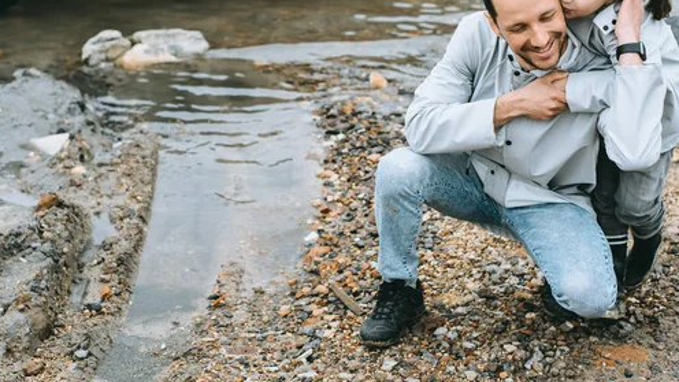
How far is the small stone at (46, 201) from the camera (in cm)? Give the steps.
Opposite edges: (34, 209), (60, 199)
Real size ≈ 14.6 cm
Apparent size = sqrt((60 - 34)^2 + (209 - 199)^2) = 28 px
Focal length ≈ 870 px
Distance from the camera = focal length * real size / apparent size = 870 * 14.6 / 28 = 453.6 cm
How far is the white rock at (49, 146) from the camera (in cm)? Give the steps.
Opposite edges: (28, 145), (69, 138)
Real size ≈ 27.3 cm
Apparent size = sqrt((69 - 28)^2 + (145 - 138)^2) = 42 px
Distance from the camera = focal length * real size / apparent size = 870 * 27.3 / 42 = 565.5 cm
